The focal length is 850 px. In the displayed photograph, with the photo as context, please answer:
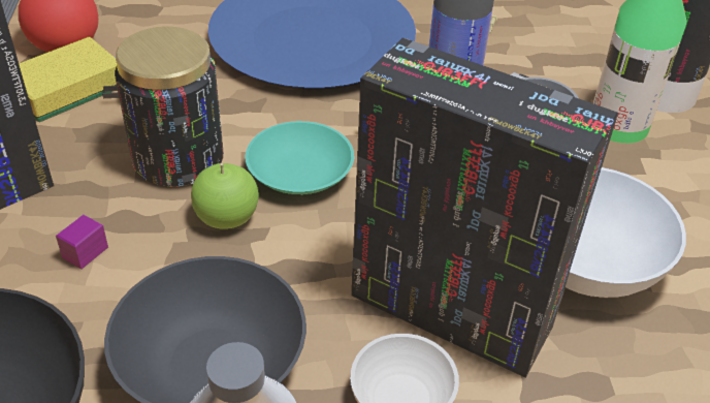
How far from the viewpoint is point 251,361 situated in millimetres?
452

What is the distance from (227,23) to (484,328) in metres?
0.524

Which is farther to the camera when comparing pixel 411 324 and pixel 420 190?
pixel 411 324

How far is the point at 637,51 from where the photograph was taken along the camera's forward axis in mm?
809

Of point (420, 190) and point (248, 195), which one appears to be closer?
point (420, 190)

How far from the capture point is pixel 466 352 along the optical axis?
0.680 metres

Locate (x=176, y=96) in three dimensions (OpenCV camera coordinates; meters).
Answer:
(-0.153, -0.090, 0.736)

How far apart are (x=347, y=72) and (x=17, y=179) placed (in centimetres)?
36.0

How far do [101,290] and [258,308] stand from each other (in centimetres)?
13.8

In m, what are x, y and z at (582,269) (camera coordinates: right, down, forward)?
(0.201, 0.060, 0.745)

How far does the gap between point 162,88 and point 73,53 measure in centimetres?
23.5

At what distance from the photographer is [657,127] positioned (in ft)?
2.963

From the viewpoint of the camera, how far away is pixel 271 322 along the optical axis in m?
0.676

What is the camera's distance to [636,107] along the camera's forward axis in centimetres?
85.0

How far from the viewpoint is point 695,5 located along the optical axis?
83.5 cm

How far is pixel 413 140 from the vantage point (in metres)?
0.575
